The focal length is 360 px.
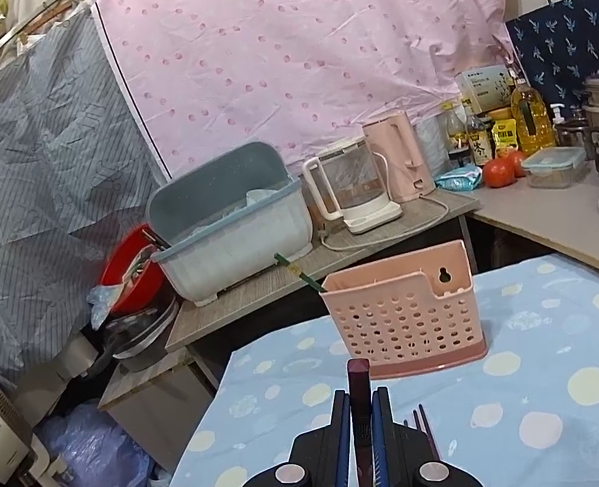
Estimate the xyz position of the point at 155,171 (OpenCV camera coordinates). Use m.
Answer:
(-0.444, -0.233, 1.052)

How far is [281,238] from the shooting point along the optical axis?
876mm

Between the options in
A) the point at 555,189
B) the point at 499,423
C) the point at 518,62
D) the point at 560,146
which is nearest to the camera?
the point at 499,423

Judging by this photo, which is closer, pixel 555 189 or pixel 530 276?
pixel 530 276

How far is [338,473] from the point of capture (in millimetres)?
68

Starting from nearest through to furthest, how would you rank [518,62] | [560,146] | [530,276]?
[530,276] → [560,146] → [518,62]

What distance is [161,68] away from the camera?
3.175ft

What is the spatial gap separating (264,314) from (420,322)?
46.7cm

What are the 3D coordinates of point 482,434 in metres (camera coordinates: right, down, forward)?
(0.185, 0.193, 0.304)

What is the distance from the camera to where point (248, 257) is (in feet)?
2.88

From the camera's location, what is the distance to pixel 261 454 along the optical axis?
0.42 m

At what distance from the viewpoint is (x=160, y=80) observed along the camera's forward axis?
3.209 feet

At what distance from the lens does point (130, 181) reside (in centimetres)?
105.4

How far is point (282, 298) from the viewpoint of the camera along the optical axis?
81.9 centimetres

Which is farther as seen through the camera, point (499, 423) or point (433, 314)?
point (433, 314)

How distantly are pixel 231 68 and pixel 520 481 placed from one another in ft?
3.73

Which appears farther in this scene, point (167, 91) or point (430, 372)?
point (167, 91)

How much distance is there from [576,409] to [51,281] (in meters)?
1.18

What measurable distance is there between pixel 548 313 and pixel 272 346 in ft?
1.62

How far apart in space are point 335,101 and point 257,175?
1.086 ft

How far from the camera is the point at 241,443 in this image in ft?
1.51

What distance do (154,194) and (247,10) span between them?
610 millimetres

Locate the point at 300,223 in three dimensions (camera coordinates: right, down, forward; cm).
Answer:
(0.2, -4.9, 88.5)
